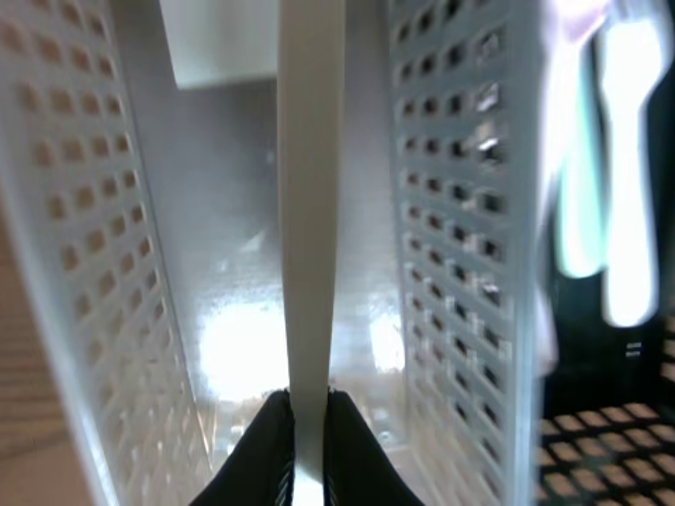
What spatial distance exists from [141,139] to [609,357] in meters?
0.242

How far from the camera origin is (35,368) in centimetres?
19.8

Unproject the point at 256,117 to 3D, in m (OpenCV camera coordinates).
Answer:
(-0.033, -0.055, 0.183)

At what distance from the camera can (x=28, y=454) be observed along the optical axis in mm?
208

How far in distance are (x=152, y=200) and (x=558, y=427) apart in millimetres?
211

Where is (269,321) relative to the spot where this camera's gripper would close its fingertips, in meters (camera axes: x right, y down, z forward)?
(-0.023, -0.003, 0.112)

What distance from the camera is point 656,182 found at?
0.211m

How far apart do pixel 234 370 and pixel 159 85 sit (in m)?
0.128

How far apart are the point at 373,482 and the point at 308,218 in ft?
0.124

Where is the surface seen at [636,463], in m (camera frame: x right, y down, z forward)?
(0.125, 0.088, 0.200)

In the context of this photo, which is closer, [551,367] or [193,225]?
[193,225]

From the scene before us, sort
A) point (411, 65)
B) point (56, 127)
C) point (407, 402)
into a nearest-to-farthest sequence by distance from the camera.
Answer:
1. point (56, 127)
2. point (411, 65)
3. point (407, 402)

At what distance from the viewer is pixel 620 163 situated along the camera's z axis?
0.680 ft

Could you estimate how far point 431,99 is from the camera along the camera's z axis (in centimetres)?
15.8

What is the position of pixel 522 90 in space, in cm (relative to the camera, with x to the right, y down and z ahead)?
(4.4, -3.9, 11.3)

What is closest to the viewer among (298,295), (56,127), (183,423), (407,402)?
(298,295)

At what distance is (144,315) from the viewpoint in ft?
0.533

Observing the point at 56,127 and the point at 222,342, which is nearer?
the point at 56,127

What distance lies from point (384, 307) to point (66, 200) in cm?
14.2

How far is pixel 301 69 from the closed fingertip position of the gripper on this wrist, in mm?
68

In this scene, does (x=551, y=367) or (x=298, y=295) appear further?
(x=551, y=367)

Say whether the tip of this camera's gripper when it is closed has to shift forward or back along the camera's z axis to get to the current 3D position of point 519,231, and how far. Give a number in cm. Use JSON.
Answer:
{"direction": "forward", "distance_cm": 2.4}

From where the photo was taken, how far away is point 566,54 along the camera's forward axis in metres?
0.184

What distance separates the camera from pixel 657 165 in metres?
0.209

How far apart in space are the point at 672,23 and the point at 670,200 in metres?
0.073

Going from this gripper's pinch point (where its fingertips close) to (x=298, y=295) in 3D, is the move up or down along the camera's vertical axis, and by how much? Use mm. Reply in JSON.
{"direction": "up", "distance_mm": 27}

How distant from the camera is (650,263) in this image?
0.733ft
